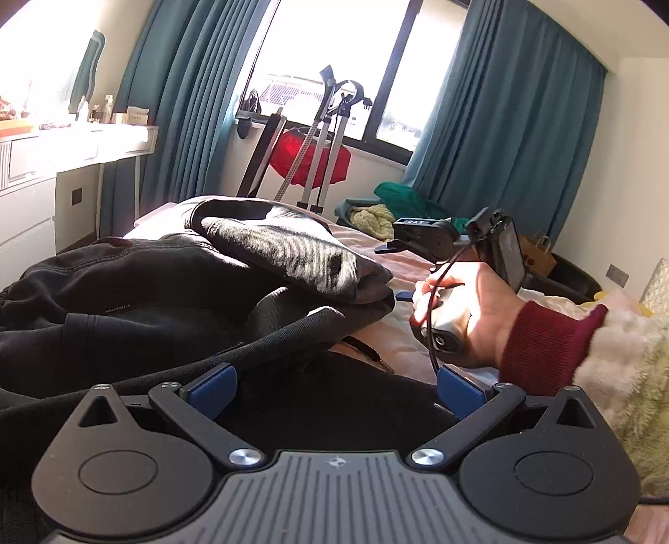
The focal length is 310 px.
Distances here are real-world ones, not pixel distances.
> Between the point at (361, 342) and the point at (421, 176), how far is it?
roughly 152.4 centimeters
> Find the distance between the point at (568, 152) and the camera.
It's about 159.7 centimeters away.
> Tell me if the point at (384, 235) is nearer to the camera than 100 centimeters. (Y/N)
N.
